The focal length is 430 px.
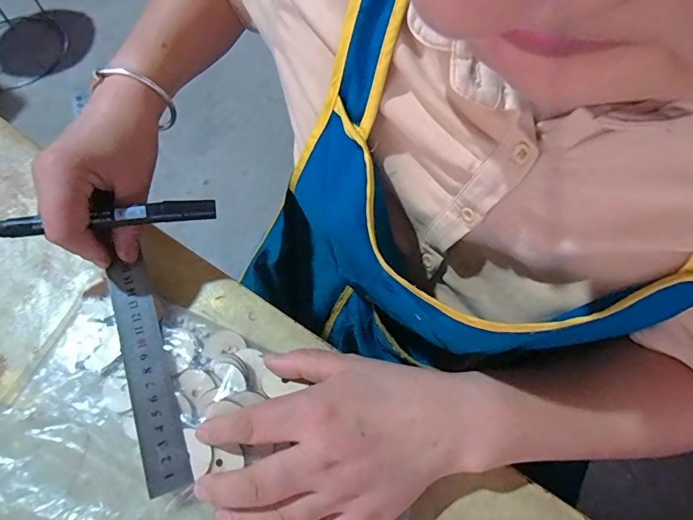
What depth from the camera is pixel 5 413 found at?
11.36 inches

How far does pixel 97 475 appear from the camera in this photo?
0.279 m

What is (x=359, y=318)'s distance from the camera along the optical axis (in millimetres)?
431

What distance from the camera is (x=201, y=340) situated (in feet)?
1.048

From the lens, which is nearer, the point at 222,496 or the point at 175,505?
the point at 222,496

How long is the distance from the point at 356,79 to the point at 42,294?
30.0 cm

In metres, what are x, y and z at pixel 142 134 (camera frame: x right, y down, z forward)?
(-0.149, -0.091, 0.300)

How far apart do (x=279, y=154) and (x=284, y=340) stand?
105.1 cm

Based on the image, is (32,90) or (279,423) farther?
(32,90)

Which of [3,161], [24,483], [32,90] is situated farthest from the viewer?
[32,90]

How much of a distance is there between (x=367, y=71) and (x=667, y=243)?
0.166 meters

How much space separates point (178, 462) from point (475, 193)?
0.248m

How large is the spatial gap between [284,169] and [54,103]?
2.746 feet

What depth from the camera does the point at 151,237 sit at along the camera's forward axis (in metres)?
0.343

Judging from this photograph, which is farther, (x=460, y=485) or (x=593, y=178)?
(x=460, y=485)

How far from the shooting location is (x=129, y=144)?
0.291 m

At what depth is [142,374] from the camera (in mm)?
288

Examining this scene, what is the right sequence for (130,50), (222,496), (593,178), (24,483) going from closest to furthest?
(593,178) < (222,496) < (24,483) < (130,50)

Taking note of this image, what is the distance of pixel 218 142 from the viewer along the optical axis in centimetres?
124.3

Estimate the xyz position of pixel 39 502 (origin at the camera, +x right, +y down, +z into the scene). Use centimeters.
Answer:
(-20.5, 16.2, 26.9)

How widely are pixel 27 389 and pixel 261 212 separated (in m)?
0.968

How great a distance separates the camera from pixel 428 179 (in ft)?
0.826

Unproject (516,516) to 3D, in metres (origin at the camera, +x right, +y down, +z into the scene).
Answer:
(0.110, 0.168, 0.292)
